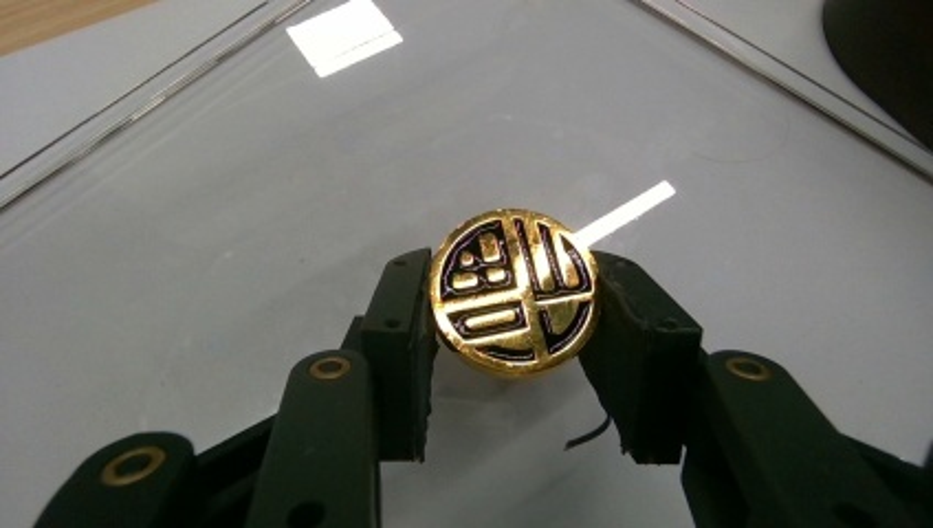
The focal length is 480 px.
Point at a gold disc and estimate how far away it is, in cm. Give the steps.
Pixel: (513, 295)
Edges: (430, 292), (597, 292)
Apparent size = 597 - 430 = 167 px
Real size: about 2.9 cm
Depth = focal length * real size / apparent size = 480 * 2.9 / 167 = 8.3 cm
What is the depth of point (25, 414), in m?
0.119
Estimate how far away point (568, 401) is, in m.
0.122
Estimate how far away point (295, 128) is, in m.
0.150
